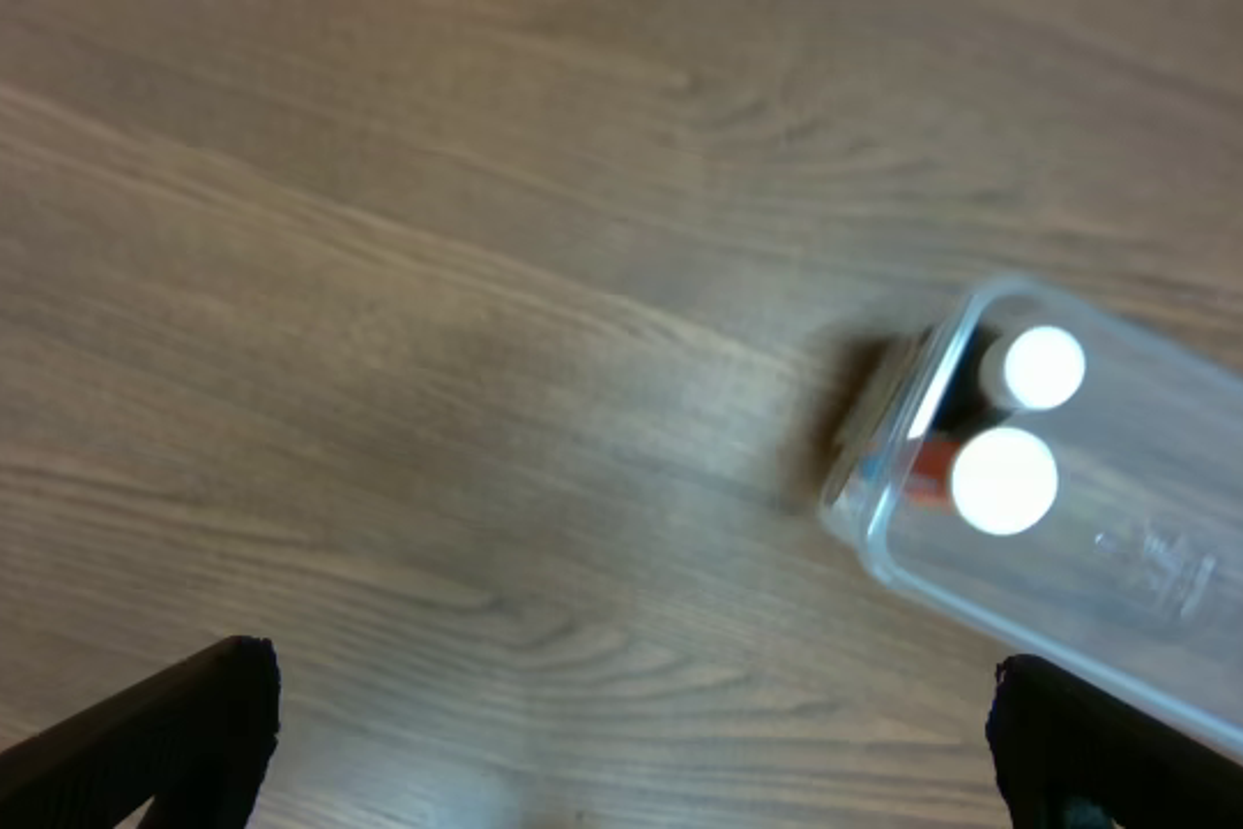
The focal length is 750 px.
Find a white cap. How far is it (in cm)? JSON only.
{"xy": [1004, 470], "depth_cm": 25.7}
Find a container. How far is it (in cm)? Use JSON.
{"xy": [1172, 579], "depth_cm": 39.3}
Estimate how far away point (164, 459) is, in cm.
36.3
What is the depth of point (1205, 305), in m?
0.398
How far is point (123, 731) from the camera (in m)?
0.068
